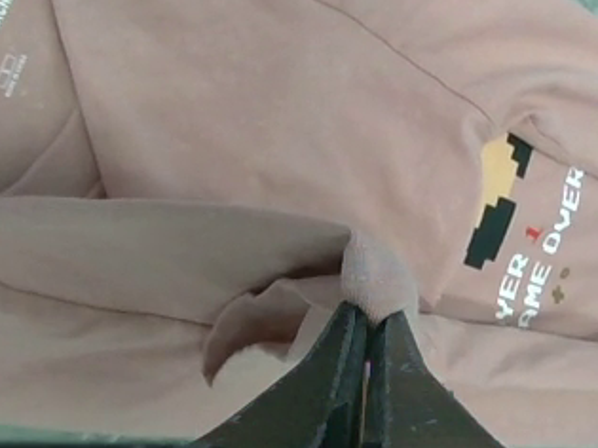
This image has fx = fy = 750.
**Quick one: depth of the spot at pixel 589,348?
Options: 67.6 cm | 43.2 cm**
43.2 cm

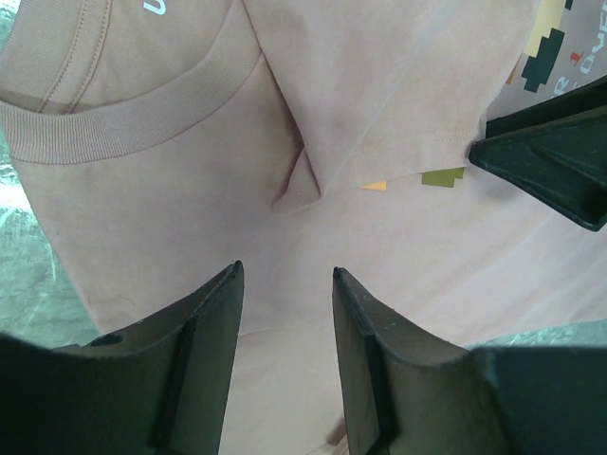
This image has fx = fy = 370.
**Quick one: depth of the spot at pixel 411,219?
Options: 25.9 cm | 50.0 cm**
25.9 cm

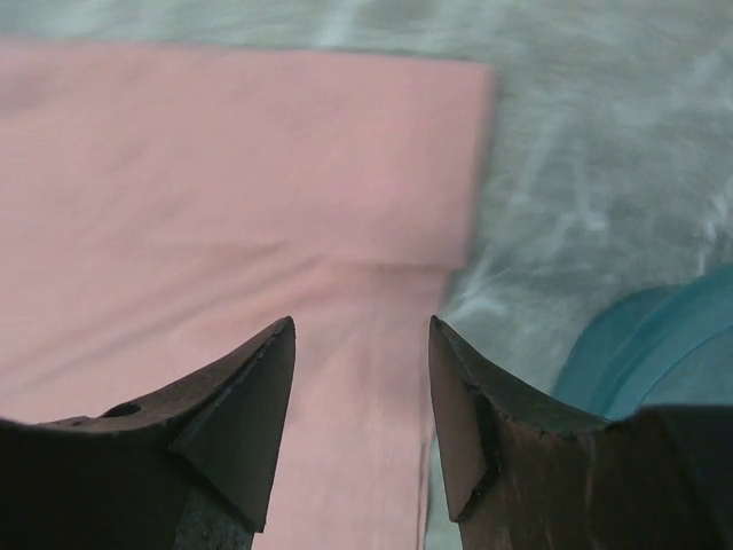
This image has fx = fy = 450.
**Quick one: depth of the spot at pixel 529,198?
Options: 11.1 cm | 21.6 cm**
21.6 cm

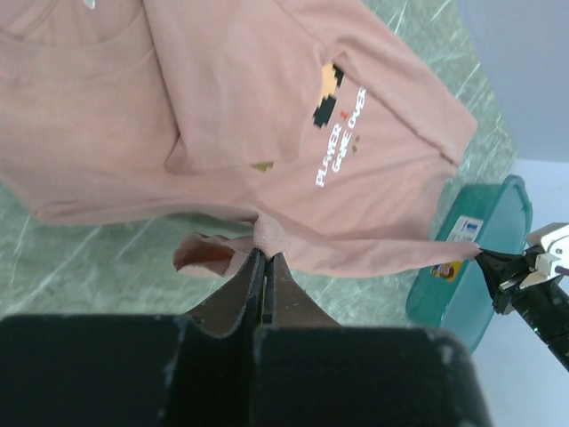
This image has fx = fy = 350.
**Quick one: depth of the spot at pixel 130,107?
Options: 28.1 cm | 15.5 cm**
28.1 cm

